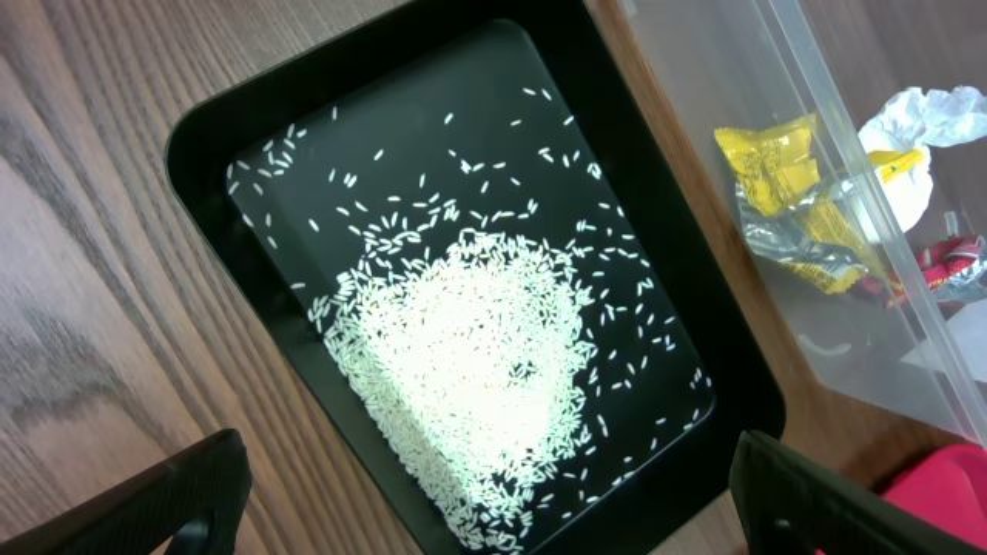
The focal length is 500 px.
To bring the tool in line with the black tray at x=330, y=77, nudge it left.
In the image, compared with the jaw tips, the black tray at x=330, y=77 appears higher.
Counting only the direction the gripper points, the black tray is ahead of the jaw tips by 16.1 cm.
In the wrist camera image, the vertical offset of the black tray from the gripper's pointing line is 5.6 cm up.
